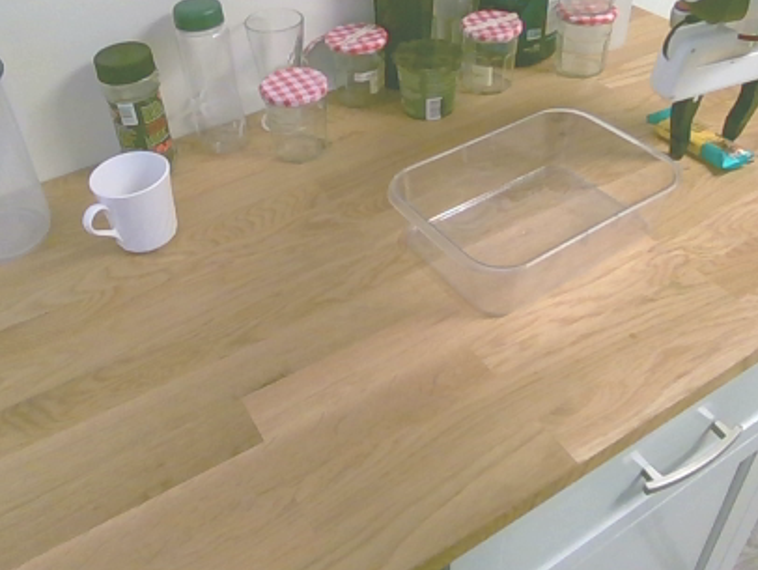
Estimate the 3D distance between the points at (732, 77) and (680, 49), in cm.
9.4
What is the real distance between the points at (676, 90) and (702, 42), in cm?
5.6
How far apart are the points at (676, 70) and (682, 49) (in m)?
0.022
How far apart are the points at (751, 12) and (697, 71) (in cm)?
15.1
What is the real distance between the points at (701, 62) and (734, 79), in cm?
6.1
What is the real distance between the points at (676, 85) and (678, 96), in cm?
1.7
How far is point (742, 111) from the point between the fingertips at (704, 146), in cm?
5.7
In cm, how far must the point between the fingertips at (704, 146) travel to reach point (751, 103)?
7.0
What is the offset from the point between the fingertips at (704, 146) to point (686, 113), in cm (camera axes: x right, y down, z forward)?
-5.4, -3.4, -6.7
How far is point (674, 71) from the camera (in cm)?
76.1
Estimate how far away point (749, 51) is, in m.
0.785
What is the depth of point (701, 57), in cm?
76.4
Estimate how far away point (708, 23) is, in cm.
65.0
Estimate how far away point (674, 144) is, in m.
0.859
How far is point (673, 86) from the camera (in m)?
0.773
